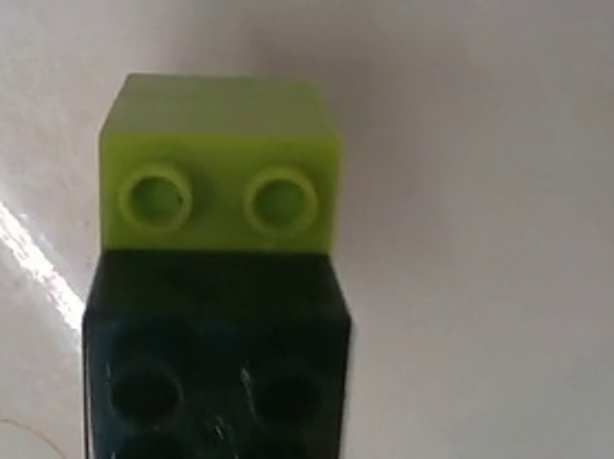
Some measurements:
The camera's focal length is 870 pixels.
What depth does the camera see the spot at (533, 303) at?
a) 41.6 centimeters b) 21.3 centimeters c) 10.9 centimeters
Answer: b
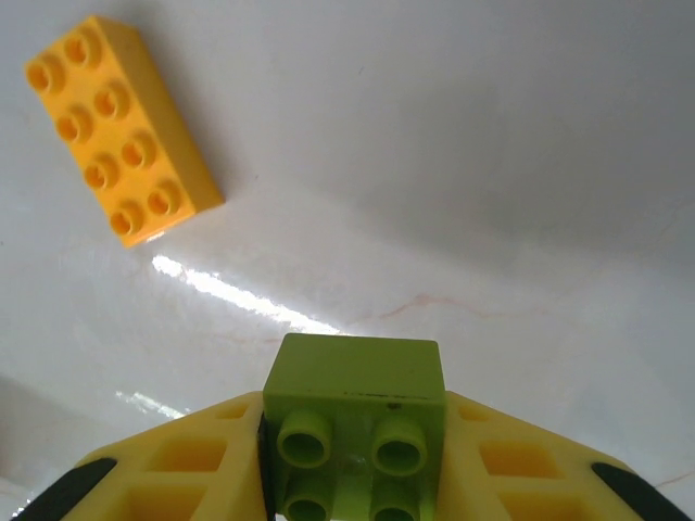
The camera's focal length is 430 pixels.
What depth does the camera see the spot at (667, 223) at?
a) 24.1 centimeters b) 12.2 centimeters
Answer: b
